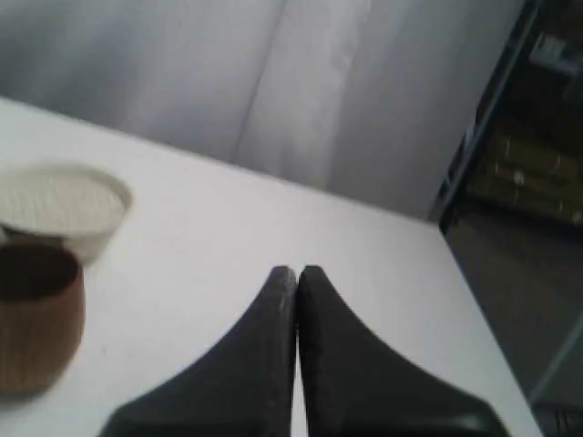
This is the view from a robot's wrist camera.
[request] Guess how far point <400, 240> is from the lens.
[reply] around 65.0 centimeters
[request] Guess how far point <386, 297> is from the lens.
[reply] around 51.4 centimeters
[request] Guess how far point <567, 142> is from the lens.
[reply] around 291.6 centimeters
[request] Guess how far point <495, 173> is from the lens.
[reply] around 304.4 centimeters
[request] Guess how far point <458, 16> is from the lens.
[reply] around 79.7 centimeters
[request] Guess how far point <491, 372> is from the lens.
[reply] around 45.8 centimeters
